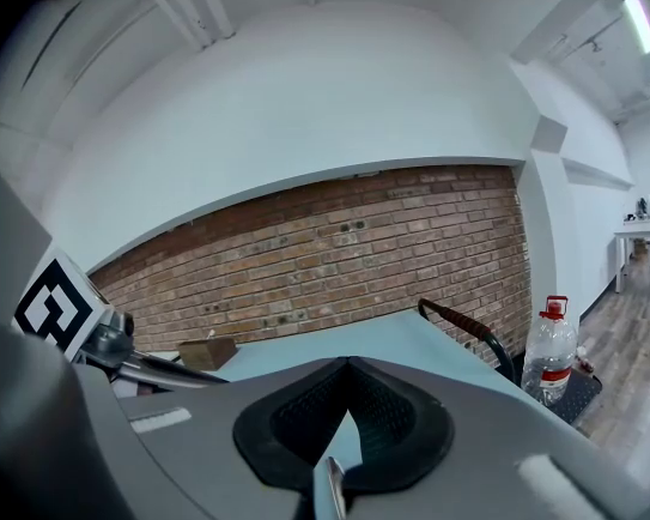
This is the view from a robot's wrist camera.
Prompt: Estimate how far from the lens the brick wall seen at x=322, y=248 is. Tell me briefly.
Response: Its depth is about 80.5 centimeters.

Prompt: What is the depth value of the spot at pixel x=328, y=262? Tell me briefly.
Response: 80.3 centimeters or so.

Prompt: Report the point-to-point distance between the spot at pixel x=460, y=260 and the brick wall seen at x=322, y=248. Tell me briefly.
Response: roughly 69.0 centimeters

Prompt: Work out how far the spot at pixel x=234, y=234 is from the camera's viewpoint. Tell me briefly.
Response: Looks like 83.4 centimeters.

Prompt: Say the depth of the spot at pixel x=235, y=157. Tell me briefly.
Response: The depth is 69.0 centimeters.

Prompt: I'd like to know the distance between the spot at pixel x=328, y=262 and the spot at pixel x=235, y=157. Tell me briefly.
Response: Approximately 61.8 centimeters.

